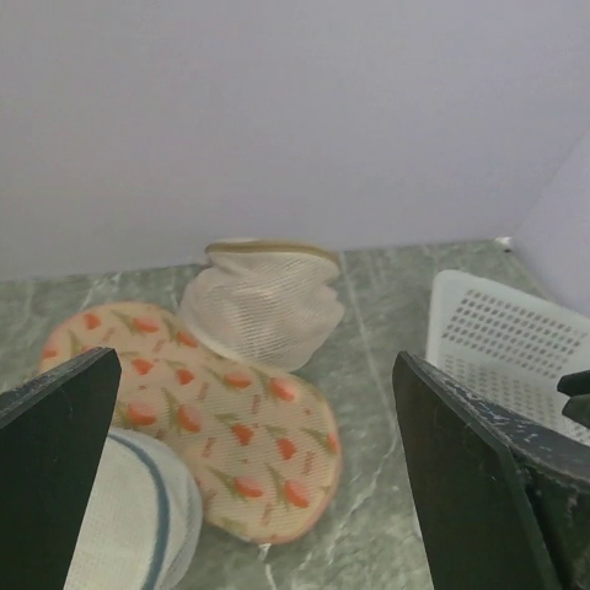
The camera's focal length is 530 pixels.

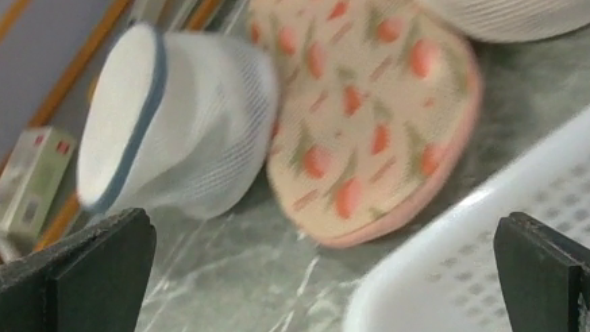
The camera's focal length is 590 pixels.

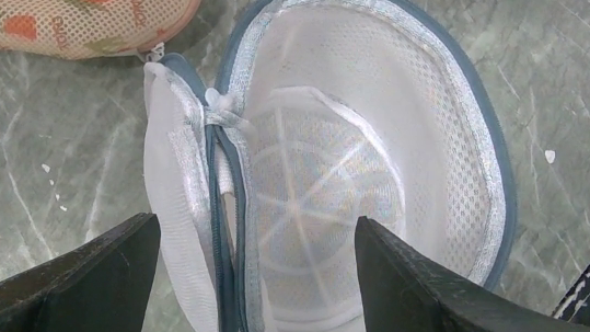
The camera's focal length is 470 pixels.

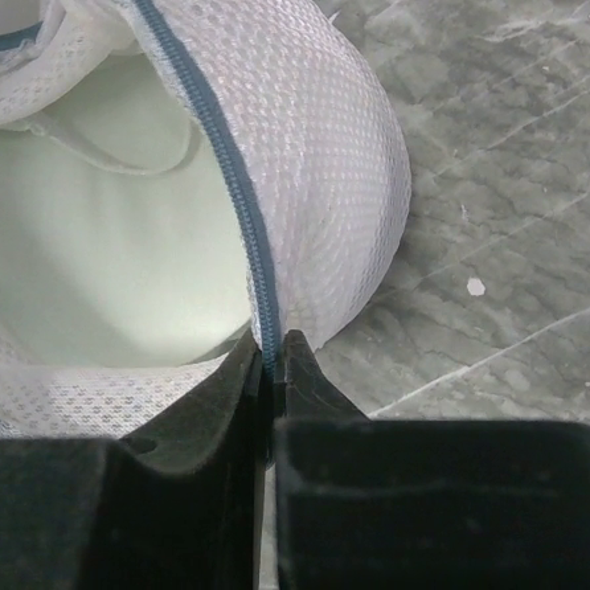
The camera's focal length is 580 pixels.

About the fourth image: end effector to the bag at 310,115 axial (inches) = 1.7
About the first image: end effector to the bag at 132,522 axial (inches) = 1.1
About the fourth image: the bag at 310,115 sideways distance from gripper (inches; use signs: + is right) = +0.3
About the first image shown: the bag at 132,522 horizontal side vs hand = left
